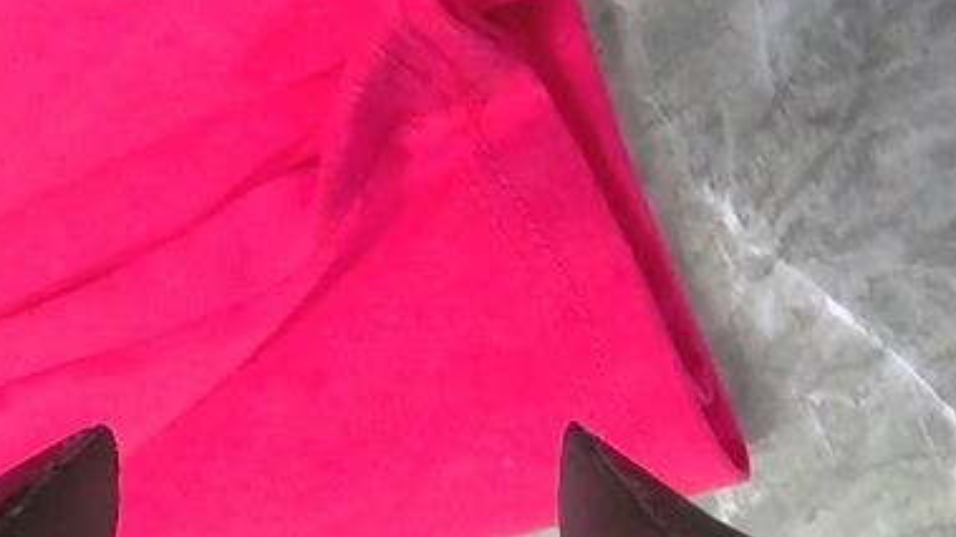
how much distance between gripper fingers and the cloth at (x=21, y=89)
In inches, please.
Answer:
The gap from the gripper tips to the cloth is around 4.2 inches.
